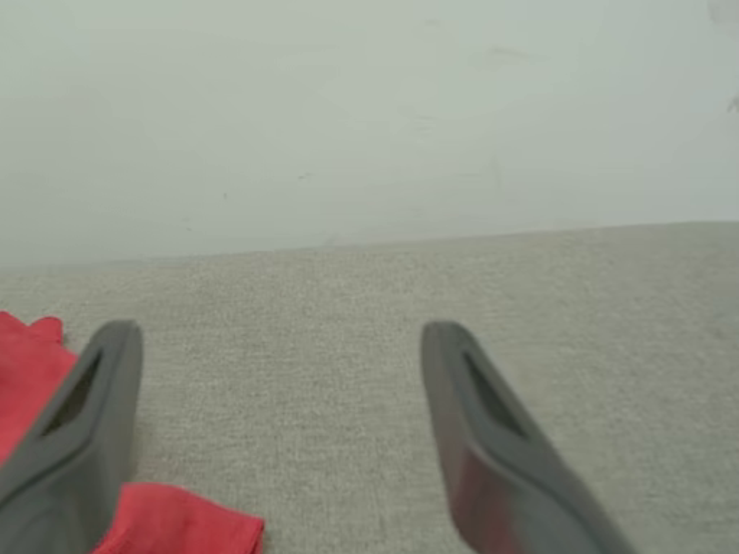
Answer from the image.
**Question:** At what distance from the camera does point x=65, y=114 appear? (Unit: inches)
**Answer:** 22.4 inches.

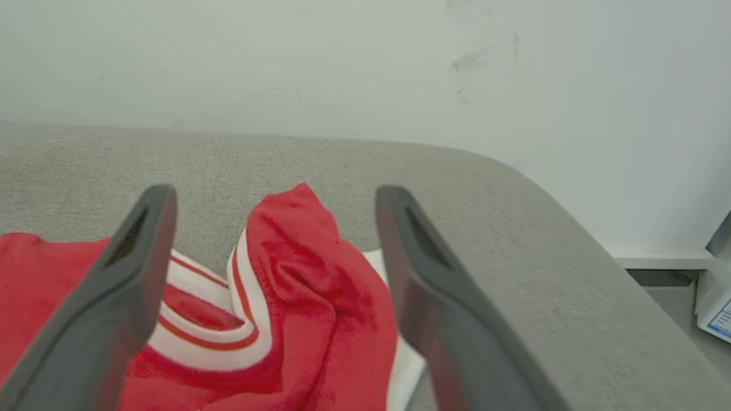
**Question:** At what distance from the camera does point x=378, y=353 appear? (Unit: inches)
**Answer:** 7.9 inches.

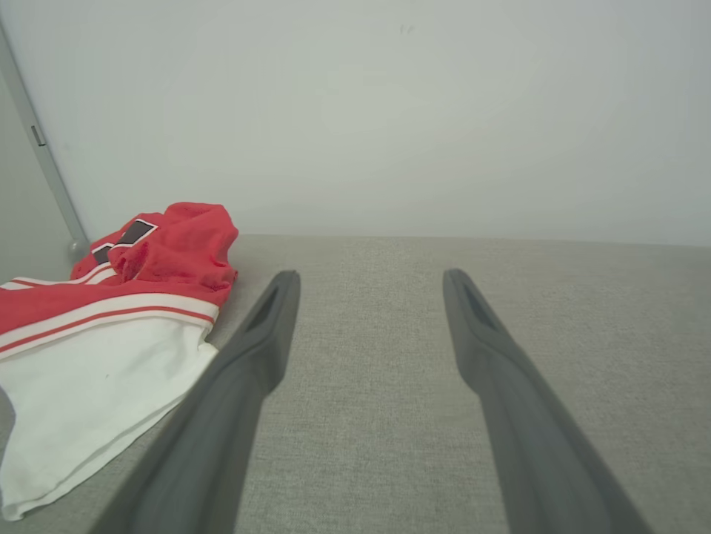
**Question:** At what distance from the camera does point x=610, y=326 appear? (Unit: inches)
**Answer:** 11.3 inches.

